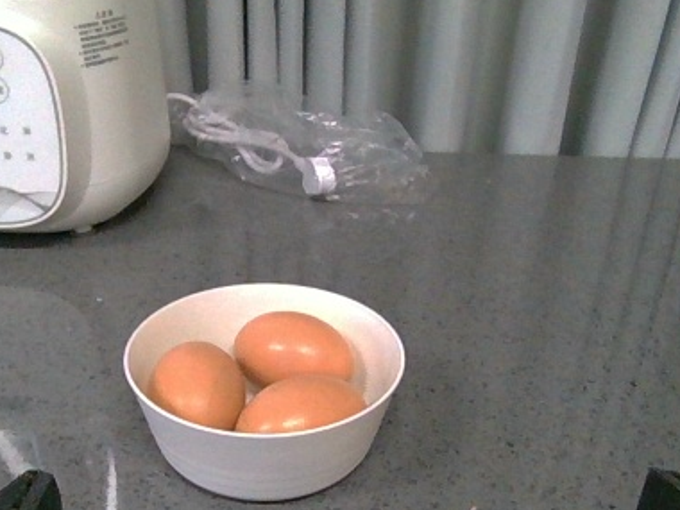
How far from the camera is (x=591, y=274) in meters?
0.49

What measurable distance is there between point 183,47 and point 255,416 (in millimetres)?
509

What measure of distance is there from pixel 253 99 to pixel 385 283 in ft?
0.96

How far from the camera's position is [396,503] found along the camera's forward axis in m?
0.28

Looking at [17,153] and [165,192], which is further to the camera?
[165,192]

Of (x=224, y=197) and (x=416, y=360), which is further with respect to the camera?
(x=224, y=197)

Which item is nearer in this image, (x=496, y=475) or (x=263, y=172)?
(x=496, y=475)

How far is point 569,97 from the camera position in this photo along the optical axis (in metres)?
0.75

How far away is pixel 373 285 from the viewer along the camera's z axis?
463 mm

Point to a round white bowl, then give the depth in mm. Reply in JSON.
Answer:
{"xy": [267, 457], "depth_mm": 254}

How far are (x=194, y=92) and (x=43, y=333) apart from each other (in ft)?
1.29

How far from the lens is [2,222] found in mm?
463

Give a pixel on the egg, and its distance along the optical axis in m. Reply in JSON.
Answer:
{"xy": [292, 349], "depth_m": 0.318}

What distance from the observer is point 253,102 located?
676mm

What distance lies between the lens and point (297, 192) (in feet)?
1.99

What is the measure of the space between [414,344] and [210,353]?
0.442 feet

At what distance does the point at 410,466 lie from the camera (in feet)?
1.00

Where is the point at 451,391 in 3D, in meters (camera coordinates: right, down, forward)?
(0.056, 0.068, 0.357)

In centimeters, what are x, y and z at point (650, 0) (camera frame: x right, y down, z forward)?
(27.4, -22.3, 68.2)
